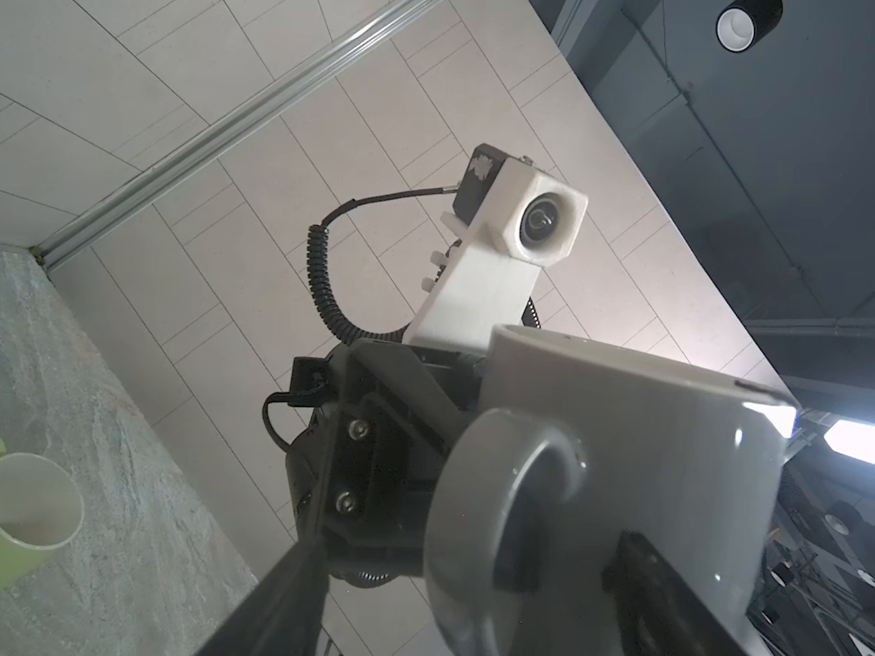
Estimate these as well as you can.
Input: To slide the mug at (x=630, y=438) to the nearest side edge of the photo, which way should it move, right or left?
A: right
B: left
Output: A
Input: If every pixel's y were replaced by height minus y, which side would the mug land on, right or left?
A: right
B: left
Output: A
